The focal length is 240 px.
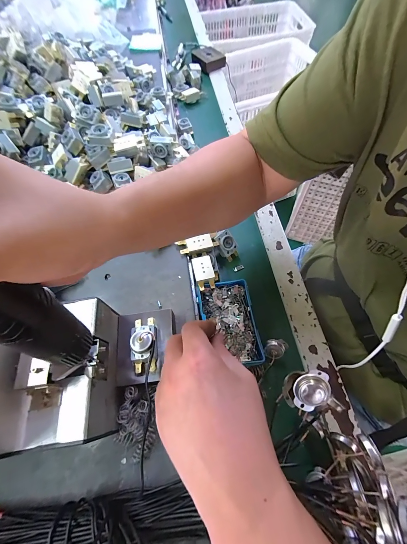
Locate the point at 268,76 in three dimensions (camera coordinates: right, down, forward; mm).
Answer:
(300, -899, 1108)

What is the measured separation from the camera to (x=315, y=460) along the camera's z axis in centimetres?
26.2

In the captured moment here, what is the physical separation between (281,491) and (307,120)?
0.275 metres

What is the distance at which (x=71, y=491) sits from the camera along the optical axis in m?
0.247

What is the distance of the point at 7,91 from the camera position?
0.420 metres

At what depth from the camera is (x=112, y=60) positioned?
526 mm

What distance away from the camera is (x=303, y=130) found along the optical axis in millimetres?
221

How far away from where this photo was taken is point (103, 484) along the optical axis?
247 mm

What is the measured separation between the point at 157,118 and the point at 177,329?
414 mm

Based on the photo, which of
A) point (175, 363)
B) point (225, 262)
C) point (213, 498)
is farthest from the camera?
point (225, 262)

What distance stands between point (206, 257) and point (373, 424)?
0.351 metres

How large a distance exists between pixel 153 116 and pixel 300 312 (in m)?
0.455

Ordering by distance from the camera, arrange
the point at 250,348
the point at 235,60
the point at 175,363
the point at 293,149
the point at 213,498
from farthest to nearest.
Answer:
1. the point at 235,60
2. the point at 250,348
3. the point at 293,149
4. the point at 175,363
5. the point at 213,498

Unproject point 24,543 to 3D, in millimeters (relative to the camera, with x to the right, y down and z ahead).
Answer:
(-151, 230, 203)

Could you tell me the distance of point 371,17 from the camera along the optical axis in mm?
167

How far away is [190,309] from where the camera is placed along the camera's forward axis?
32.3 cm

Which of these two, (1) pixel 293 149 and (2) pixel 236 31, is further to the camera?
(2) pixel 236 31

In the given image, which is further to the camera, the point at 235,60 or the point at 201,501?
the point at 235,60

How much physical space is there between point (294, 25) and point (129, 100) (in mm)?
1304

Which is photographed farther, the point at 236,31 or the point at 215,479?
the point at 236,31

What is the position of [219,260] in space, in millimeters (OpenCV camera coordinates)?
(25, -18, 385)

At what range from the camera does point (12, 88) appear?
1.390 feet

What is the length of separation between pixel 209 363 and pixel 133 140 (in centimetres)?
37.2
